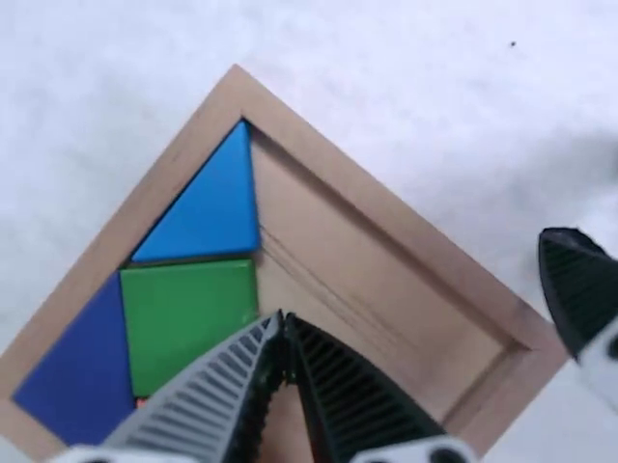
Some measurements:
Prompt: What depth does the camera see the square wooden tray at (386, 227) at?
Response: 127 mm

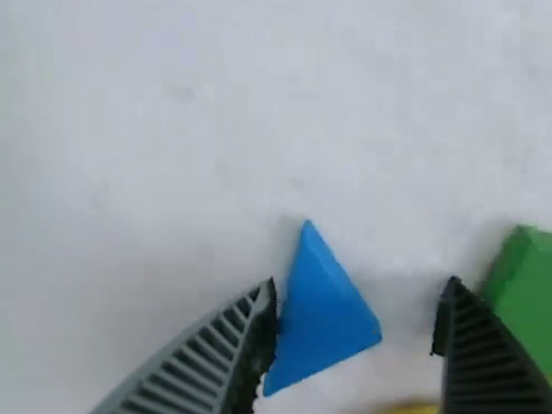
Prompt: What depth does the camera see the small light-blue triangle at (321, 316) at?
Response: 112 mm

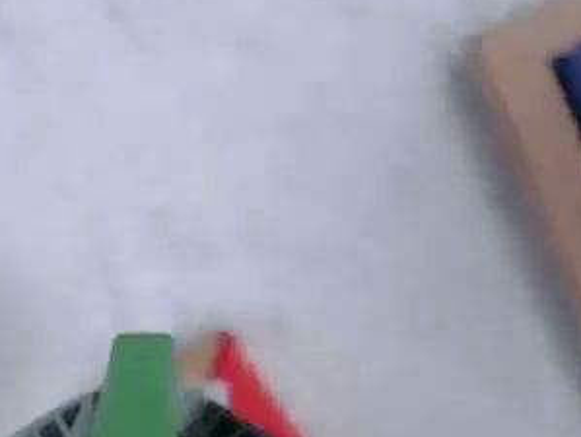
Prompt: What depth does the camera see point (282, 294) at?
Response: 171 mm

